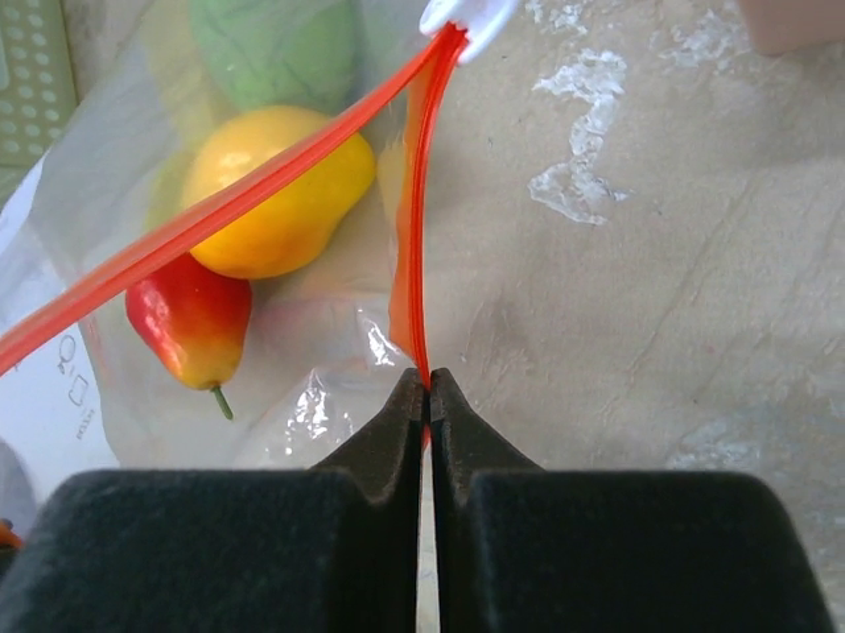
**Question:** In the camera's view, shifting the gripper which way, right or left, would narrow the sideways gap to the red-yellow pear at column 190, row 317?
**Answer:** left

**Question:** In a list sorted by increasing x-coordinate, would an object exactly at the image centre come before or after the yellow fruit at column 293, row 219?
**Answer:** after

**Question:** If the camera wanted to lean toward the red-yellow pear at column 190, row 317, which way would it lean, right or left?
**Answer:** left

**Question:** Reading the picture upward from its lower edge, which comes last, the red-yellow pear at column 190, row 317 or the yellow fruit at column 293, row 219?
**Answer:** the yellow fruit

